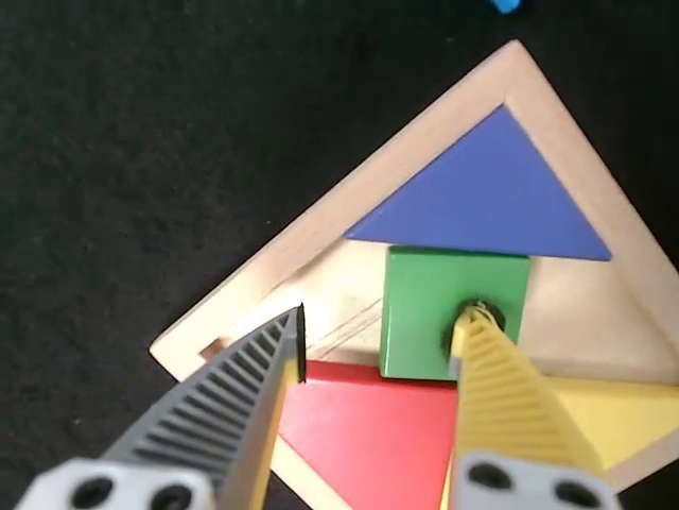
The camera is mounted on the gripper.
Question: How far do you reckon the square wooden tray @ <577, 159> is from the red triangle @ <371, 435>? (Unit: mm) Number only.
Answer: 90

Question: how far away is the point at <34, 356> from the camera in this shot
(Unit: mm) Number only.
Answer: 141

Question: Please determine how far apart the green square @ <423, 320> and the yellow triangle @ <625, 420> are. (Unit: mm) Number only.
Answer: 65

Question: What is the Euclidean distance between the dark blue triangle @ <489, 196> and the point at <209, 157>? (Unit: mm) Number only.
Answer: 69

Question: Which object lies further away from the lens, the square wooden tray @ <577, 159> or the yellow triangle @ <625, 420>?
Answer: yellow triangle

